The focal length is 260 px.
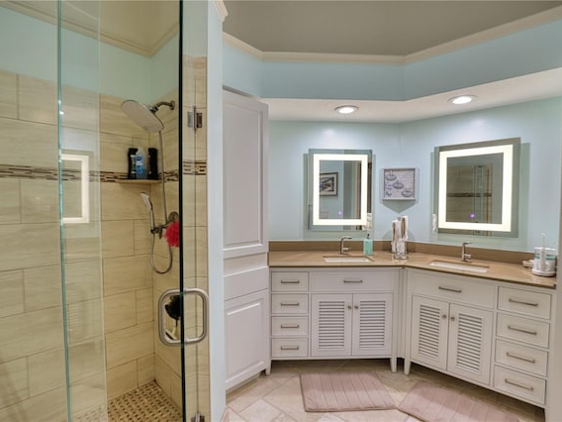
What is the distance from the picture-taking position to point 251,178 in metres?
1.96

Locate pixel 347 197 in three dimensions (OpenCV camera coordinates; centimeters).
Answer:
(69, -14, 270)

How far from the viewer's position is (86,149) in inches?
52.2

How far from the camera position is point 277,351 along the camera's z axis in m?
2.17

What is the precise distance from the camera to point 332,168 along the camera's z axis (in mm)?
2691

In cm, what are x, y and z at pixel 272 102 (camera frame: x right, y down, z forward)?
(-7, -91, 220)

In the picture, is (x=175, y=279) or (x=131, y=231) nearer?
(x=175, y=279)

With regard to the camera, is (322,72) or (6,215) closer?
(6,215)

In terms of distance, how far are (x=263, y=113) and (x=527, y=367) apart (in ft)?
8.23

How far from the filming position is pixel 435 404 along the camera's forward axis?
1835 mm

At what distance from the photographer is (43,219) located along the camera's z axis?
1.35 metres

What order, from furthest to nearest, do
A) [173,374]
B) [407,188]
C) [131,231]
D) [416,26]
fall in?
[407,188] > [416,26] > [131,231] > [173,374]

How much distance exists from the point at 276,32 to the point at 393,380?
2916 millimetres

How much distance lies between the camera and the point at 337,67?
7.06 feet

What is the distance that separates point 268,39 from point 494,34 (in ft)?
5.26

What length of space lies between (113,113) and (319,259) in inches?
74.0

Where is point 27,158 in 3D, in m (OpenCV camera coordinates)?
(-1.27, -0.26, 1.31)

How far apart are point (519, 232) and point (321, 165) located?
5.84 ft

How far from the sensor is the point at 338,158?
8.82ft

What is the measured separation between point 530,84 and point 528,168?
671mm

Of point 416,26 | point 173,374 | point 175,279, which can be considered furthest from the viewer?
point 416,26

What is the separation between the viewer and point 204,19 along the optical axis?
4.54 feet

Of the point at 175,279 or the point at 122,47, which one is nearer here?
the point at 175,279
